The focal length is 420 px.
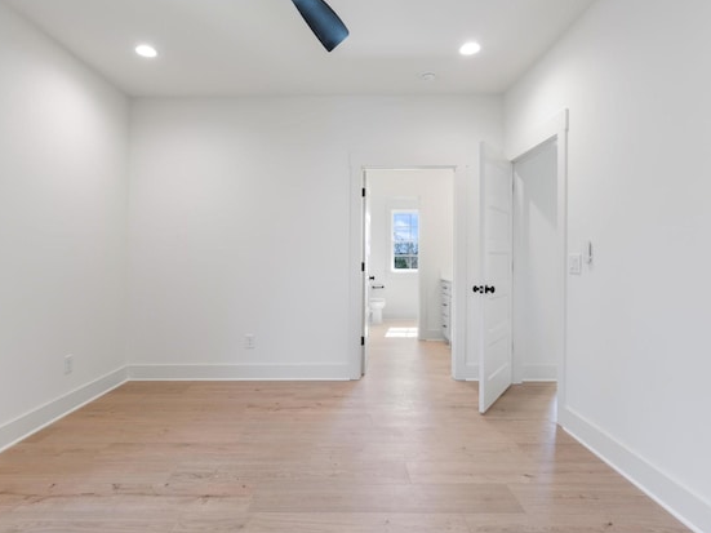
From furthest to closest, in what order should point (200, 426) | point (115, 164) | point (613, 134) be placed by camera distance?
point (115, 164)
point (200, 426)
point (613, 134)

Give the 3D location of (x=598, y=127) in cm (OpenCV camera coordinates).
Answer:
(137, -79, 237)

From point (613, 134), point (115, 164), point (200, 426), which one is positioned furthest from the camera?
point (115, 164)

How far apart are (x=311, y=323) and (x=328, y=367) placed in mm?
423

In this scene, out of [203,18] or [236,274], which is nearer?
[203,18]

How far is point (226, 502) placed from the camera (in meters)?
1.86

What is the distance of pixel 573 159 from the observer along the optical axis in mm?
2616

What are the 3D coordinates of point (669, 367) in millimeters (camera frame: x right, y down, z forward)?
(1374, 441, 1850)

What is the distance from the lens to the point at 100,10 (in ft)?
8.07

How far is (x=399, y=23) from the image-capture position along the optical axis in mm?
2599

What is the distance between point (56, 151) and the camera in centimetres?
283

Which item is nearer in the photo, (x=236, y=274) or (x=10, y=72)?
(x=10, y=72)

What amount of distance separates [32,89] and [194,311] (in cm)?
200

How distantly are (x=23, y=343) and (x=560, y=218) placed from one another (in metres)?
3.47

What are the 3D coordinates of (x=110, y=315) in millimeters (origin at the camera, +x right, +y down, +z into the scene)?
(-2068, 414, 3522)

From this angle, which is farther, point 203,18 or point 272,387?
point 272,387

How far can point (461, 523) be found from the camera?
1.72 m

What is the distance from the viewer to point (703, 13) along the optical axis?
167 centimetres

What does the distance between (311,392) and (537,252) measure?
2.25 meters

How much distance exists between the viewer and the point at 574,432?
2.57 meters

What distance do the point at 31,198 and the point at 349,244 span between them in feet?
7.56

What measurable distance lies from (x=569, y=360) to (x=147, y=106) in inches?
156

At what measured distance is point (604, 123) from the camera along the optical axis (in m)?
2.31
